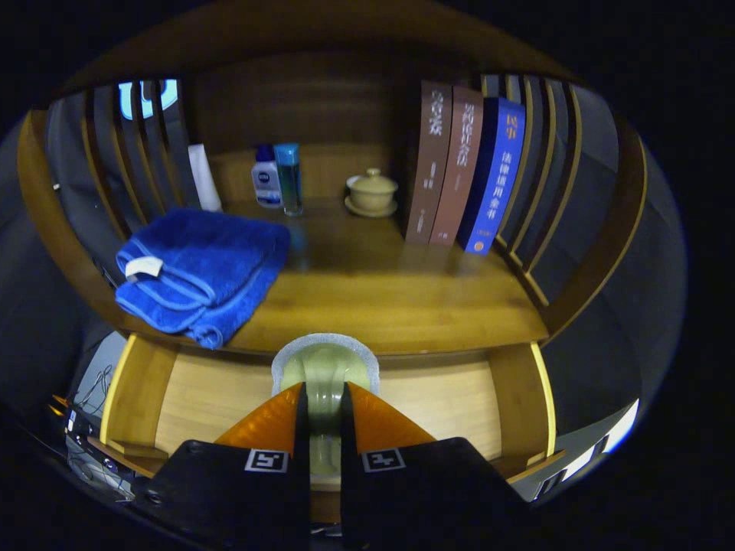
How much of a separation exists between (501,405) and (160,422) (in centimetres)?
48.9

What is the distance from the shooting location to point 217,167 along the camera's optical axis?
38.4 cm

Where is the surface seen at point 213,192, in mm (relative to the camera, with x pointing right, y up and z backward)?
(-259, 172, -355)

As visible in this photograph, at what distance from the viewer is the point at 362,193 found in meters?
0.36

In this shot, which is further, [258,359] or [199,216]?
[258,359]

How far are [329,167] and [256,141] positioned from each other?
150 millimetres

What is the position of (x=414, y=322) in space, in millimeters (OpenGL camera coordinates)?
(49, -54, -248)

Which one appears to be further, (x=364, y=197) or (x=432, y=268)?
(x=364, y=197)

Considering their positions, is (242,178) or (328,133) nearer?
(328,133)

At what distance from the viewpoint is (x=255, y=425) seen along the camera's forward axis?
0.08 m

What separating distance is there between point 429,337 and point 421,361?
0.12m

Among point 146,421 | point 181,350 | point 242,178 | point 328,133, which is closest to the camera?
point 146,421

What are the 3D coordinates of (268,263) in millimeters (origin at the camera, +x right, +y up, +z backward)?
(-113, 16, -271)

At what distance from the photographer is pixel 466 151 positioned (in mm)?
248

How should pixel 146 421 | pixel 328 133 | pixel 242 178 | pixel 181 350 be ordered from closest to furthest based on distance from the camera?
pixel 146 421
pixel 181 350
pixel 328 133
pixel 242 178

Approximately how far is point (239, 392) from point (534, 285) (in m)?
0.43

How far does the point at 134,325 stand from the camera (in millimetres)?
193

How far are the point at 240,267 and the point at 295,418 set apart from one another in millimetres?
187

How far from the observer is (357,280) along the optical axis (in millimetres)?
290

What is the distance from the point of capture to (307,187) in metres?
0.44

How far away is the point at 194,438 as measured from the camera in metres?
0.20

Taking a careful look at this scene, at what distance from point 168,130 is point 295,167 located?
25.5 cm

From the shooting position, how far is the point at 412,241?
0.35 m
